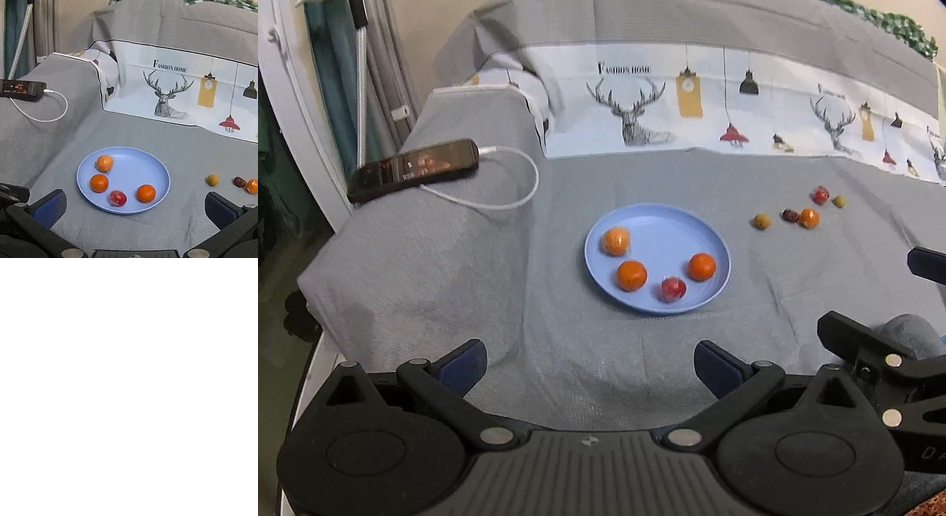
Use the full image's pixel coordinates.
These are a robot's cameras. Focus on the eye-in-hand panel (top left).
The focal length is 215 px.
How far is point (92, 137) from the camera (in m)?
0.602
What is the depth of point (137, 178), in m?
0.474
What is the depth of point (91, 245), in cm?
33.4
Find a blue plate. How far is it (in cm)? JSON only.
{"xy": [155, 168], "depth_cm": 49.5}
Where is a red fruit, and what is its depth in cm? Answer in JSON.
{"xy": [117, 198], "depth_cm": 39.9}
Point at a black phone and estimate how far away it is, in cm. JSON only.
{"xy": [14, 89], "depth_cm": 42.2}
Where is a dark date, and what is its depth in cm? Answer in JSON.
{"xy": [239, 181], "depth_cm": 47.7}
